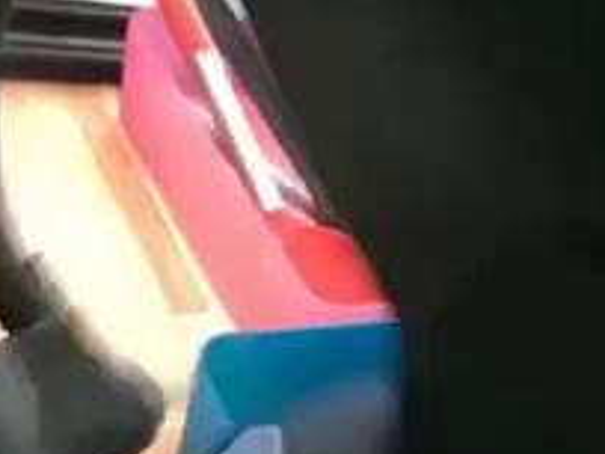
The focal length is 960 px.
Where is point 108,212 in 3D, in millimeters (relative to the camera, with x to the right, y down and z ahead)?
(-111, -8, 554)

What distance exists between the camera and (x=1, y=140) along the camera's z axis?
22.93 inches

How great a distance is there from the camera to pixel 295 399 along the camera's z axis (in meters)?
0.451

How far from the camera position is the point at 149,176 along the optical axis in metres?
0.587

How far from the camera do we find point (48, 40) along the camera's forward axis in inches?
24.92

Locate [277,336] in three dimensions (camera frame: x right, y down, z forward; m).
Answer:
(-0.011, 0.048, 0.415)

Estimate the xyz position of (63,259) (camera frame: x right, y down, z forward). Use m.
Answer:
(-0.126, 0.018, 0.509)

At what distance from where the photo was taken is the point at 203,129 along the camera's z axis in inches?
21.07

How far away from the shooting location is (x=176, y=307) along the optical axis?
51.1cm

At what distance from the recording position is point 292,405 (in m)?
0.454

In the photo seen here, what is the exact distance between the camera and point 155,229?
55.4cm

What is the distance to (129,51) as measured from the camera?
1.939ft
